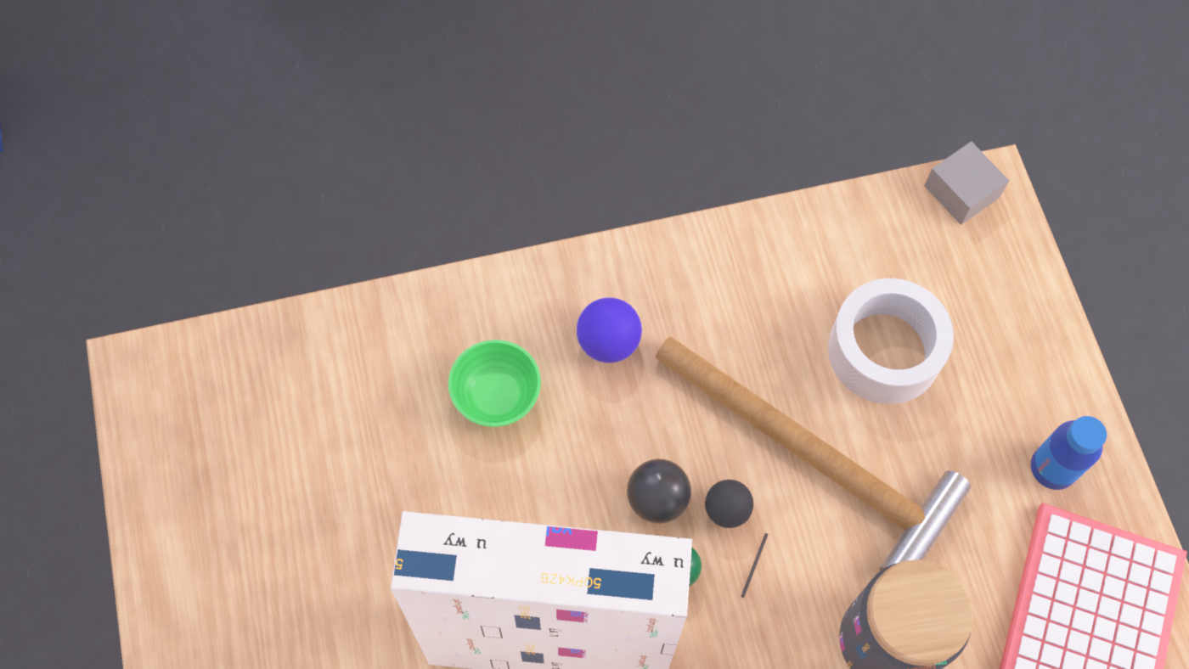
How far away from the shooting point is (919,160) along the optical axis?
2430mm

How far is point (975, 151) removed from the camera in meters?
1.386

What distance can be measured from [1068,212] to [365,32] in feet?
4.096

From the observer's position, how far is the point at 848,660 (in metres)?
1.208

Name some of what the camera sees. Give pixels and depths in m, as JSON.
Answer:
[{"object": "jar", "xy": [907, 619], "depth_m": 1.115}]

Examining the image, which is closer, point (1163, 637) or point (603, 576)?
point (603, 576)

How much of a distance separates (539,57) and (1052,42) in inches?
35.76

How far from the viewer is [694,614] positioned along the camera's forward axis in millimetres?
1239

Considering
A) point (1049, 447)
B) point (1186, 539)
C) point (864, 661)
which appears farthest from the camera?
point (1186, 539)

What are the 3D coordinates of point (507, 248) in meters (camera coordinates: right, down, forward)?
(-0.143, -0.142, 2.353)

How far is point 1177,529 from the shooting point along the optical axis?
218.1 centimetres

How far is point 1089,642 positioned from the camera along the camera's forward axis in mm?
1221

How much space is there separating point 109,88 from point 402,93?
0.503m

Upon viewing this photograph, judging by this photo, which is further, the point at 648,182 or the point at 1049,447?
the point at 648,182

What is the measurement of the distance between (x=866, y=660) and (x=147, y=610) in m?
0.612

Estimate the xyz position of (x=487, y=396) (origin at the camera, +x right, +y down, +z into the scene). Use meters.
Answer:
(-0.099, 0.057, 1.312)

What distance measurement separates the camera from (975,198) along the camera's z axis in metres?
1.366

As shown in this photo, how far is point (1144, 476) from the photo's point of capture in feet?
4.247
